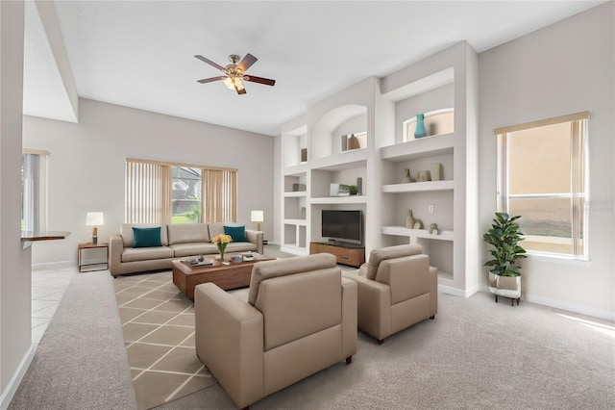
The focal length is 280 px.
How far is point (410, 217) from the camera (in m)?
4.719
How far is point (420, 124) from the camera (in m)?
4.582
